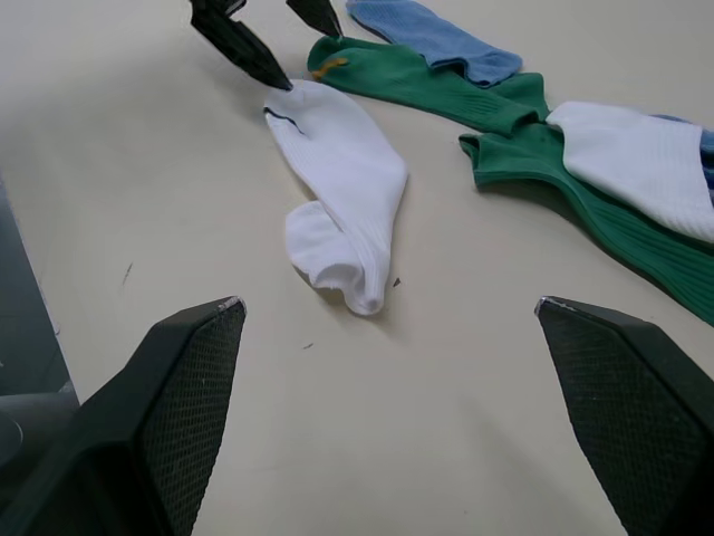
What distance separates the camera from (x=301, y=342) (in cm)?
22.1

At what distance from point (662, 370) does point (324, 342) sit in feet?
0.556

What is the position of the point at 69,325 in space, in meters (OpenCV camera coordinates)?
(-0.152, 0.033, 0.229)

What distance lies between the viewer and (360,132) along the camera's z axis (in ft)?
1.096

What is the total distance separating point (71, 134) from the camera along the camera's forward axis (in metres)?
0.335

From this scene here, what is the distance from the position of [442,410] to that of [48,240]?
0.831 feet

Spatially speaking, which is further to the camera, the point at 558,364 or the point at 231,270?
the point at 231,270

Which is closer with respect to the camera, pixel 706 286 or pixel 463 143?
pixel 706 286

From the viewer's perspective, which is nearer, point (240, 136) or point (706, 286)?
point (706, 286)

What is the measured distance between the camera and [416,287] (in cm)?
24.3

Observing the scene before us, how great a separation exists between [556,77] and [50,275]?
16.63 inches

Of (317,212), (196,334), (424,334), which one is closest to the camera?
(196,334)

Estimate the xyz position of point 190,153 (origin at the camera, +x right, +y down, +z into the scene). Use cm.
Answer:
(-12.2, -8.1, 31.8)

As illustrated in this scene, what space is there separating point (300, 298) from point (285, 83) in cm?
18.8

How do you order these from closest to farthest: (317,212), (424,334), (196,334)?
(196,334), (424,334), (317,212)

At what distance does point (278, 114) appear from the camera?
0.341m

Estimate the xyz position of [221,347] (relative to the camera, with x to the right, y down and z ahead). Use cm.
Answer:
(-2.8, 1.7, 8.9)

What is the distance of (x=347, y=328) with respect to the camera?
226 millimetres

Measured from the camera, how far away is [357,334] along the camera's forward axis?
22.4 centimetres

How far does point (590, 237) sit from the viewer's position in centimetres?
26.9

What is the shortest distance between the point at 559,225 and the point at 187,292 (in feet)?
0.750

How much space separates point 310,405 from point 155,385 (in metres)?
0.144

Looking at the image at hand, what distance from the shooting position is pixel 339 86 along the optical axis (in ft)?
1.224
